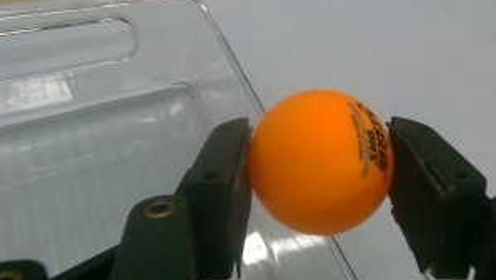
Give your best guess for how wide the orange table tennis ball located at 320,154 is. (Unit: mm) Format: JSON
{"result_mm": 34}

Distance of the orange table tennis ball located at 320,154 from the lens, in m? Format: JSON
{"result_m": 0.074}

